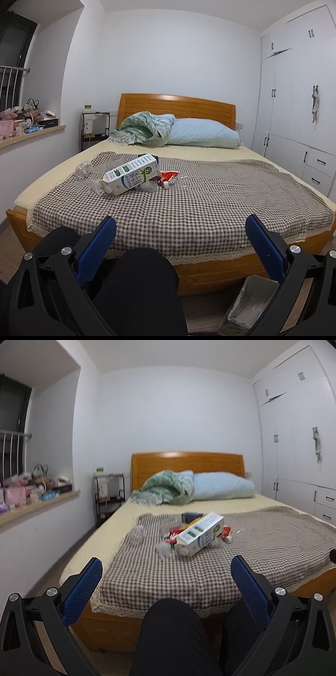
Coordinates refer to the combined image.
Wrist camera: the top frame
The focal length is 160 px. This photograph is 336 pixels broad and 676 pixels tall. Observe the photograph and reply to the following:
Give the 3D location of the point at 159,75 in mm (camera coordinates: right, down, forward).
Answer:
(-145, -1327, 2000)

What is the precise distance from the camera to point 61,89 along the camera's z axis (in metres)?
1.331

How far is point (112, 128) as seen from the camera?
2.182 m

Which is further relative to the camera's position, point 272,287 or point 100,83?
point 100,83

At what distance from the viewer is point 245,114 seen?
2218mm

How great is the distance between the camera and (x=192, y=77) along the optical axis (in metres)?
2.032

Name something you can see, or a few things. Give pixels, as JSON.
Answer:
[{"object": "grey bin", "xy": [250, 307]}]

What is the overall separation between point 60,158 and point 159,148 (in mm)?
1197

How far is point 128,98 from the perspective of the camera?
6.700 feet

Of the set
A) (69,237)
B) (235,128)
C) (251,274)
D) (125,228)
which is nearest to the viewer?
(69,237)

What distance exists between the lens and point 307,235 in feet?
1.362

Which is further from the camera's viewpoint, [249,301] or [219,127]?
[219,127]

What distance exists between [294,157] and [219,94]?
4.610 ft

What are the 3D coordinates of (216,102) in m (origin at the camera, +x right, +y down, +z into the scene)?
(0.697, -0.972, 2.117)

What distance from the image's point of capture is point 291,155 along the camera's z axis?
4.682ft

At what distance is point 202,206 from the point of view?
0.521 metres

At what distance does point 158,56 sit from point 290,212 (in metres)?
2.393

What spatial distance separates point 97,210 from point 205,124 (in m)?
1.528
